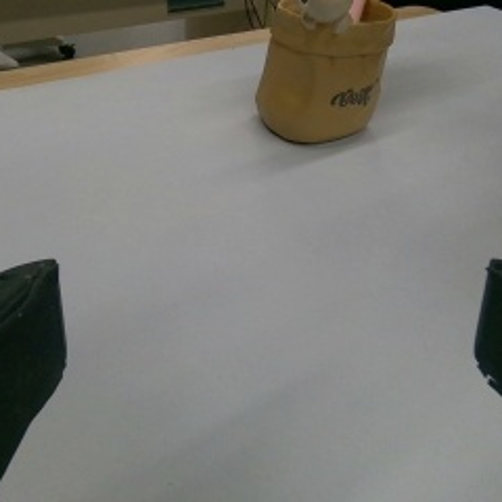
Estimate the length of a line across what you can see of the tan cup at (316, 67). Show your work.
Physical span: about 7.7 cm
Endpoints: (267, 59), (382, 80)
Span in pixels = sqrt((382 - 267)^2 + (80 - 59)^2) = 117 px
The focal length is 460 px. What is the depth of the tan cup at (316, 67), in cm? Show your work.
Depth = focal length * physical span / span in pixels = 460 * 7.7 / 117 = 30.3 cm
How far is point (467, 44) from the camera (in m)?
0.477
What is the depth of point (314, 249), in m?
0.233
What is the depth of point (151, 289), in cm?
20.9
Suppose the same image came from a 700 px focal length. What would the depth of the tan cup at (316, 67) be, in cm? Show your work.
Depth = focal length * physical span / span in pixels = 700 * 7.7 / 117 = 46.1 cm
